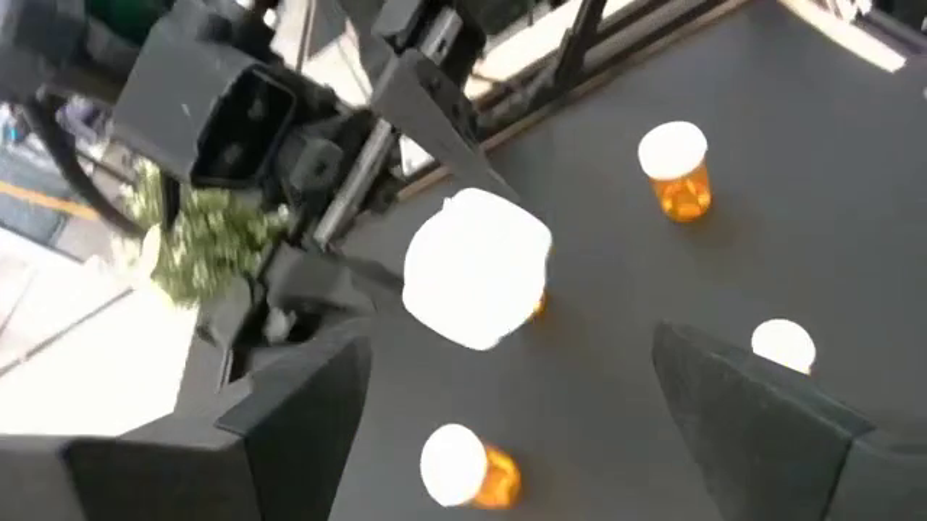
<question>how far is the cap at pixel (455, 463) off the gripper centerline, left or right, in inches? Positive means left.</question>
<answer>0.7</answer>
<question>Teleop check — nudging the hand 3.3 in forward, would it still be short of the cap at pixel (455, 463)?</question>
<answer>yes</answer>
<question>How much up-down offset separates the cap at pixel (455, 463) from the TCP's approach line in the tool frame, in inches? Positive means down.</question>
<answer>6.6</answer>
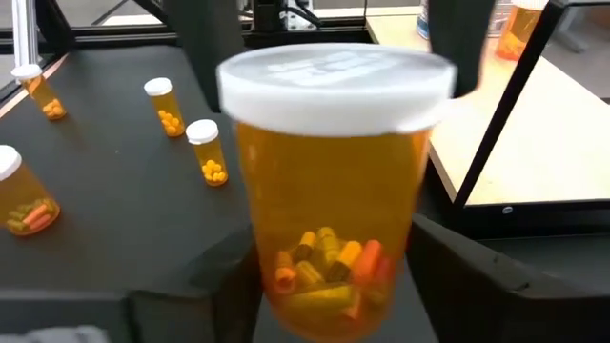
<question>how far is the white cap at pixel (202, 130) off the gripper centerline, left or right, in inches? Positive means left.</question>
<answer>4.0</answer>
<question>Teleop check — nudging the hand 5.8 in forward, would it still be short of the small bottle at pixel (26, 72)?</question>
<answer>yes</answer>
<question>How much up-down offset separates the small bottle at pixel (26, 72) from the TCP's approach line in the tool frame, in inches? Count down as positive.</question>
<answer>-1.6</answer>
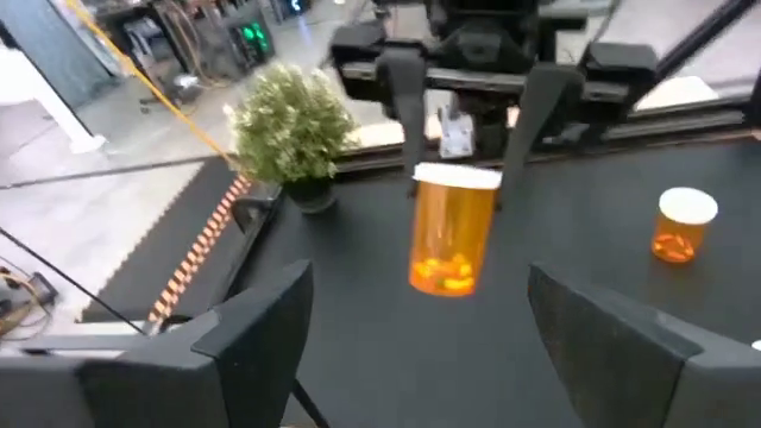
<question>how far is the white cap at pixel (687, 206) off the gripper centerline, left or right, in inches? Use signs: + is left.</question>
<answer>-11.4</answer>
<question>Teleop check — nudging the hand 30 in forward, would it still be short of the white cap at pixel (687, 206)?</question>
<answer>no</answer>
